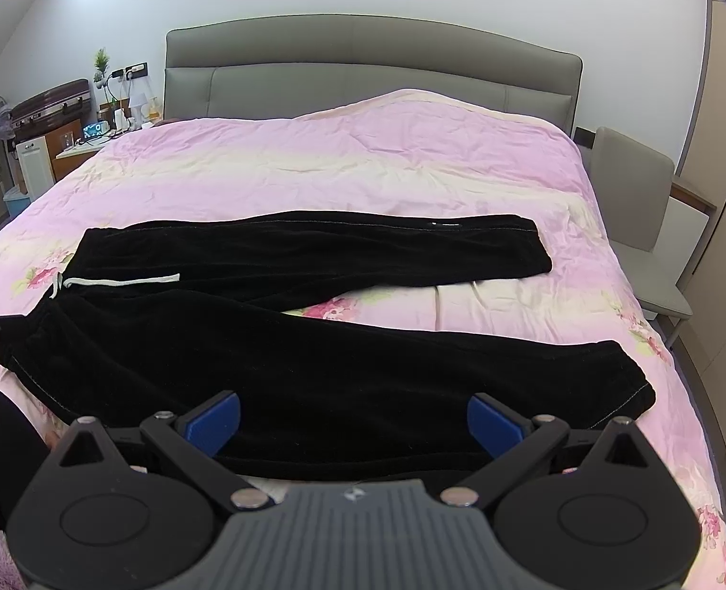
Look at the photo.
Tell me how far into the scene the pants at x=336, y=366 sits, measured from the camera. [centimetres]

39.4 cm.

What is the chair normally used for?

Sitting on

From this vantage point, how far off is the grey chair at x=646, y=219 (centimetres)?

About 98.6 cm.

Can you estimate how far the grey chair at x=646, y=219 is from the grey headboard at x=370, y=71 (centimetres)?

I get 119.6 cm.

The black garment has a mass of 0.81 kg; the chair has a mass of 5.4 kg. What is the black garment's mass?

The black garment's mass is 0.81 kg.

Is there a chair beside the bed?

Yes, there is a chair beside the bed.

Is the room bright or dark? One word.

Bright

